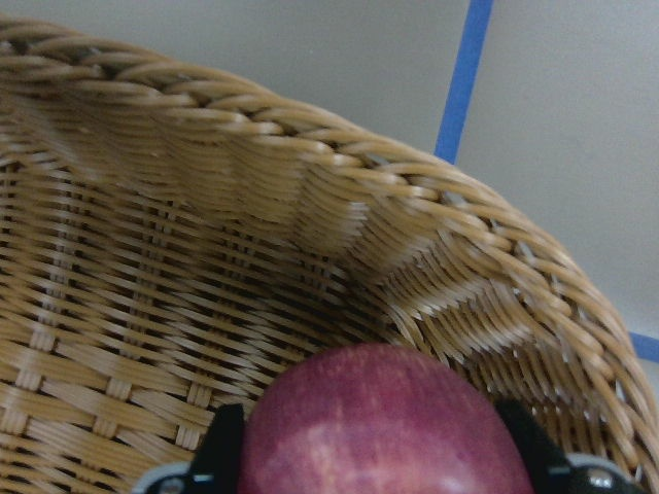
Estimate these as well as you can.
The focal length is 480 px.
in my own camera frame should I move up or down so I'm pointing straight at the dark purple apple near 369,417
Up
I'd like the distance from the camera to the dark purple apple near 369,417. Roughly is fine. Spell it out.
Eleven centimetres
